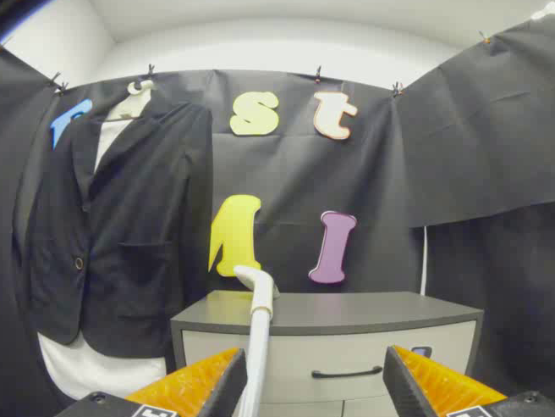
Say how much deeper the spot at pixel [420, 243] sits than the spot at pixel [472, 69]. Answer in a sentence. My estimate is 323 mm.
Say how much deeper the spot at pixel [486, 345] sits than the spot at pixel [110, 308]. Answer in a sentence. My estimate is 123 mm.
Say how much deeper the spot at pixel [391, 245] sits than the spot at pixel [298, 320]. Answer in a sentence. My estimate is 594 mm.
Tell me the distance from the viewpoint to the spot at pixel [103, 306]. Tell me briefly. Approximately 415 mm.
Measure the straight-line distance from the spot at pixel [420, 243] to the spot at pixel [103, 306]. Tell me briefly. Estimated: 1058 mm.
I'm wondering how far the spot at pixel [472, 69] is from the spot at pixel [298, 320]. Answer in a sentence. I'd say 1022 mm.
